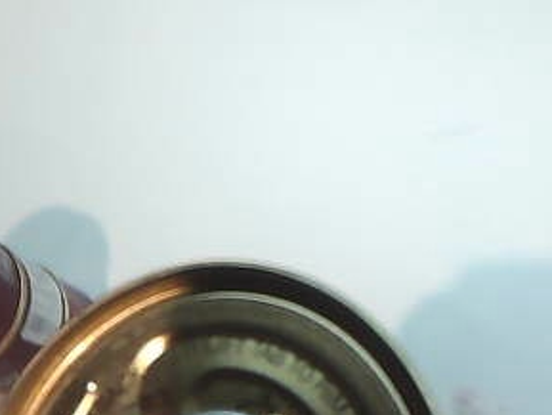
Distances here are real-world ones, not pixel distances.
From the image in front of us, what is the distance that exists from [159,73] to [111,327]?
349 mm

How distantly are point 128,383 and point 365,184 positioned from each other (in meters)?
0.300

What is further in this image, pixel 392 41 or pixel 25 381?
pixel 392 41

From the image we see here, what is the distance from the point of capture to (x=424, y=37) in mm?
411

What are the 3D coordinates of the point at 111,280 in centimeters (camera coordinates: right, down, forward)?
(-7.6, 3.3, 40.8)

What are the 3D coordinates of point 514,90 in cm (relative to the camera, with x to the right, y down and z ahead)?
(10.9, -5.3, 39.1)

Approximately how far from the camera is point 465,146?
389 millimetres

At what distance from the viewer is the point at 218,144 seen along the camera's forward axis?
0.418 metres

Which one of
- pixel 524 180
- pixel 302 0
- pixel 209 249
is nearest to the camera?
pixel 524 180

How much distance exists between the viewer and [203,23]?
1.460 feet

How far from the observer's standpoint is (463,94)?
15.63 inches

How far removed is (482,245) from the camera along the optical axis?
37.2 centimetres

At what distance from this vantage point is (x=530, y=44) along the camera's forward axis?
0.397m

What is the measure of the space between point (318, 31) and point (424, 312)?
15.0 centimetres

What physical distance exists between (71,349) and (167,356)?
1.2 cm

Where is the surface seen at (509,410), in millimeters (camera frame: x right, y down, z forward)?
(91, 79, 348)

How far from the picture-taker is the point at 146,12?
0.456 metres

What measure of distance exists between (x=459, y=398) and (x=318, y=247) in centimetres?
8.7

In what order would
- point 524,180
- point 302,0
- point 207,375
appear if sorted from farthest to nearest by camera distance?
1. point 302,0
2. point 524,180
3. point 207,375

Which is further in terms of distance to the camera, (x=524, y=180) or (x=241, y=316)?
(x=524, y=180)

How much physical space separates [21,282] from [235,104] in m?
0.141

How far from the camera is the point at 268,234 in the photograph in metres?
0.397

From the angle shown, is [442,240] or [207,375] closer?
[207,375]
